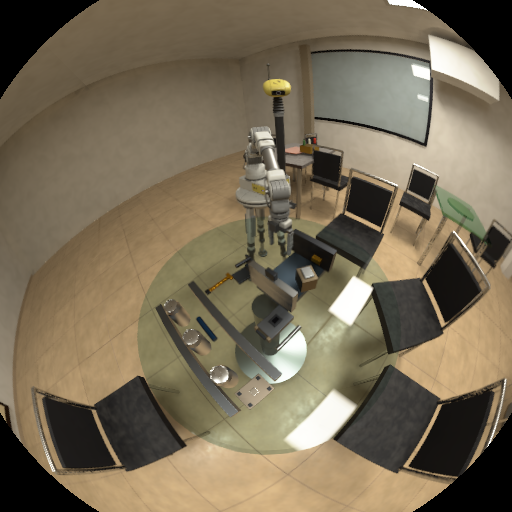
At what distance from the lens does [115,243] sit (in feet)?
7.99

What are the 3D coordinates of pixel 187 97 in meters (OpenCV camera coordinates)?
(-1.899, -4.393, 3.391)

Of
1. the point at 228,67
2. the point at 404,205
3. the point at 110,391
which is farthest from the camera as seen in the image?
the point at 228,67

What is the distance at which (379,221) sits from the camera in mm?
1194

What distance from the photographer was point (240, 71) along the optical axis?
3.68 meters

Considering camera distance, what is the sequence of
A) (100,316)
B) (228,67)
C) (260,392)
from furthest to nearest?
(228,67), (100,316), (260,392)

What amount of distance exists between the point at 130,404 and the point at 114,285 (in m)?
1.73

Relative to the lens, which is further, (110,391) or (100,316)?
(100,316)

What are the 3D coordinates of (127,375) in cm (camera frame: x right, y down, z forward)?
(-110.5, 102.7, 103.4)

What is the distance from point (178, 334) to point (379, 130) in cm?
453.8

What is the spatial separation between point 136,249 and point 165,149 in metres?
3.38

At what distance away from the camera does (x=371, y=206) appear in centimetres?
118.5

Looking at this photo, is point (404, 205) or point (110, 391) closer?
point (110, 391)

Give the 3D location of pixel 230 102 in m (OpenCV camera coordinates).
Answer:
(-0.814, -4.900, 4.276)

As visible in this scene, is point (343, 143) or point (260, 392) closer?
point (260, 392)

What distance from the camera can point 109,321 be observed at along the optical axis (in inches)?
55.69

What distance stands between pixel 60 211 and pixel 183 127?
404.8 cm

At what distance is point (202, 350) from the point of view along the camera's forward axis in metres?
0.48

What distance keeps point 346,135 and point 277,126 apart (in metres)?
3.75

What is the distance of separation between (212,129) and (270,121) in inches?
70.58

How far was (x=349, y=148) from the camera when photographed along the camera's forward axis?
11.055ft

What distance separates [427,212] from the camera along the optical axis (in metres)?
1.43

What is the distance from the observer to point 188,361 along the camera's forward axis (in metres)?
0.46
